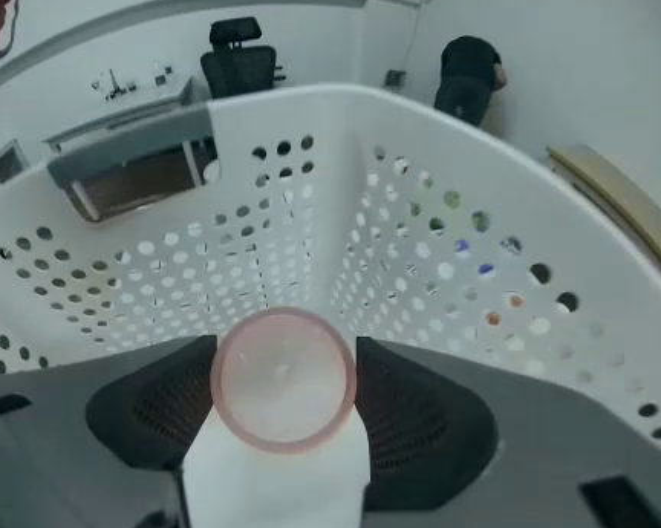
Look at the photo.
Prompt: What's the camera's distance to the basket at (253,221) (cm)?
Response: 13.4 cm

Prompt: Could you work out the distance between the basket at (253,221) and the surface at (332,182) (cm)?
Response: 5.7 cm

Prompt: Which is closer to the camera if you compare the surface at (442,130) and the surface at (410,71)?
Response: The surface at (442,130)

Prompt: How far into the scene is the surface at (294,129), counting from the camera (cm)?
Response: 10.9 cm

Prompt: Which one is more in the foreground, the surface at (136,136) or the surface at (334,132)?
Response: The surface at (136,136)

